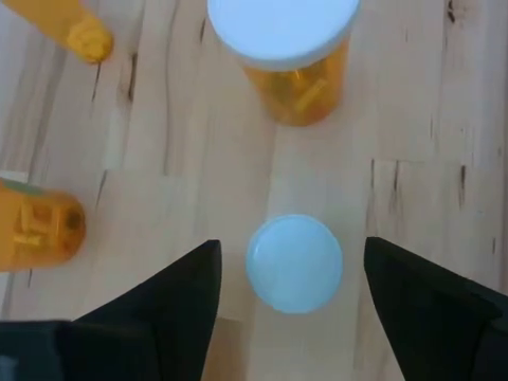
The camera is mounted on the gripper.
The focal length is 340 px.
Query: If the picture were gradually cropped from its left side, which of the bottle seen at (0, 225) or the small vial seen at (285, 35) would survive longer?
A: the small vial B: the bottle
Result: A
Query: Suppose the small vial seen at (285, 35) is rotated so it points at the bottle seen at (0, 225). Does it then point right or left in the camera's view?
A: right B: left
Result: B
